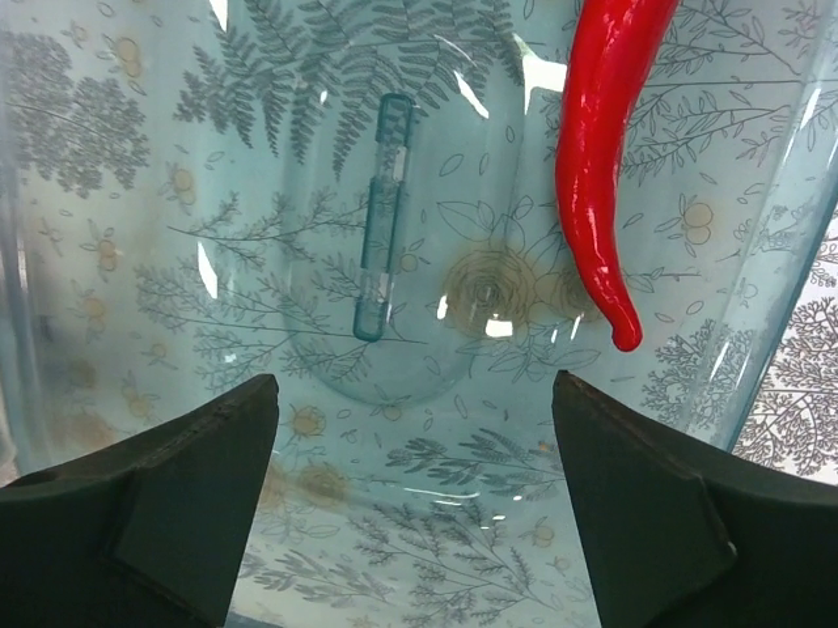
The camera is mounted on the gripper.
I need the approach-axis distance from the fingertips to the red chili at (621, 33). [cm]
around 9.2cm

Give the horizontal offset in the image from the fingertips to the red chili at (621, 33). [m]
right 0.065m

